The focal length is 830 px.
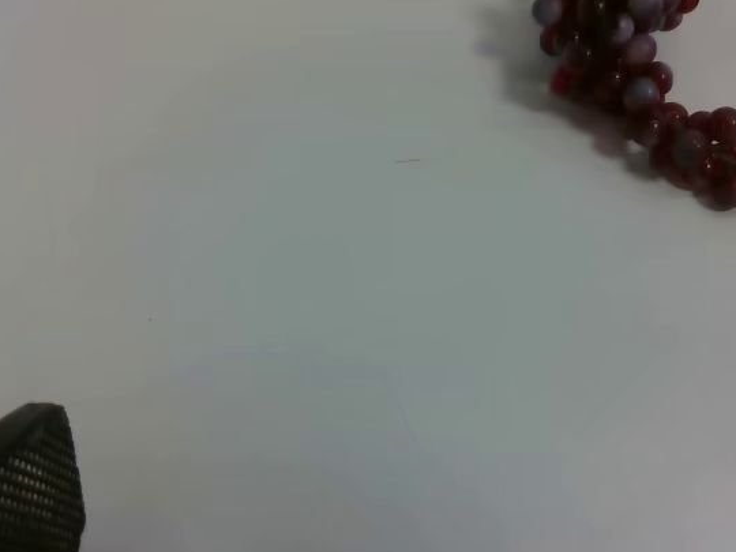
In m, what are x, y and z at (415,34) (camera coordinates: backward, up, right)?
(-0.504, 0.147, 0.029)

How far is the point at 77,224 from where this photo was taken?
437 millimetres

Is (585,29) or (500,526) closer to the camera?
(500,526)

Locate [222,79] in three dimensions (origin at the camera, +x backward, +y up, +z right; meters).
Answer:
(-0.488, 0.115, -0.085)

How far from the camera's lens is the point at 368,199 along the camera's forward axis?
1.449 feet

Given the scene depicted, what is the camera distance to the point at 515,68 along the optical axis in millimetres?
488

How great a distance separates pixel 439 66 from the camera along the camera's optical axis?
491 millimetres

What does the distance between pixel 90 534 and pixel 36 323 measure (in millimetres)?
109

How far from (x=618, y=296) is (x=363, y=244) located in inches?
5.12

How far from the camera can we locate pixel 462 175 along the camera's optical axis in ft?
1.47

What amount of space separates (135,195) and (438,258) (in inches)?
6.46

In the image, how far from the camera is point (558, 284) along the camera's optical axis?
1.355 ft

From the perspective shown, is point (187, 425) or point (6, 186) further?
point (6, 186)

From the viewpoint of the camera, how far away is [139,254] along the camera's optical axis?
0.43 metres

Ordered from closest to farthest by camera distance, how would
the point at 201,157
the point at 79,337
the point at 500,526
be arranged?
the point at 500,526 < the point at 79,337 < the point at 201,157

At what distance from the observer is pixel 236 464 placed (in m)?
0.37

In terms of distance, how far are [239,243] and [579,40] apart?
210mm

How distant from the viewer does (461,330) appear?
0.40 meters

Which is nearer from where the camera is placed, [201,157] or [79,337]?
[79,337]

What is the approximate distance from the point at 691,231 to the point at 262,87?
251 mm

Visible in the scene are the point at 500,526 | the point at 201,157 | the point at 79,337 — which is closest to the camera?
the point at 500,526

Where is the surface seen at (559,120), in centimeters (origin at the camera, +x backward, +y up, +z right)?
(-46.7, 8.8, 10.8)

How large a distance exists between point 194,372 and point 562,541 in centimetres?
18.0
